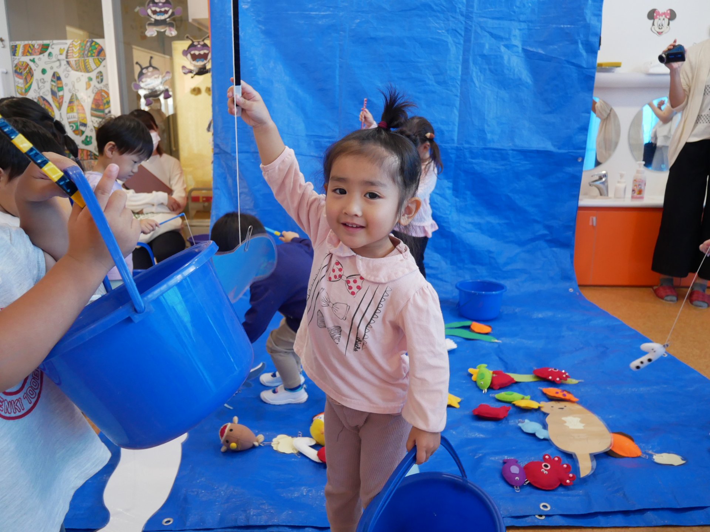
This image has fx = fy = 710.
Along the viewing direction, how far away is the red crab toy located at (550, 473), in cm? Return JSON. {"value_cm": 142.3}
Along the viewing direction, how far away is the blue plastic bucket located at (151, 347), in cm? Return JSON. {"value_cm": 84.2}
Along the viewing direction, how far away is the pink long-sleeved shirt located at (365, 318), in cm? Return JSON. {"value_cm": 104.4}
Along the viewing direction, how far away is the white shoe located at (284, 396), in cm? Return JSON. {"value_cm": 174.2}
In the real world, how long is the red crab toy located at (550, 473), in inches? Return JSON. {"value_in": 4.0}
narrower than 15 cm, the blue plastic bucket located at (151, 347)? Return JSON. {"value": false}
